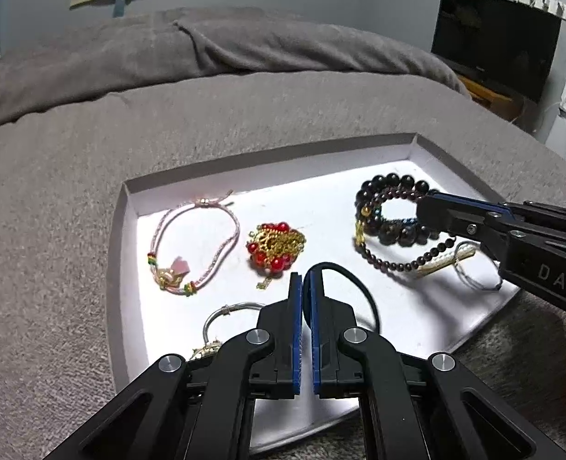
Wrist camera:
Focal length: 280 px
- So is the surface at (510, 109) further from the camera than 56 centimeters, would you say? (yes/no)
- yes
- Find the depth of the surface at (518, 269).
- Estimated at 7.9 centimeters.
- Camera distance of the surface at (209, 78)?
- The depth is 49.4 centimeters.
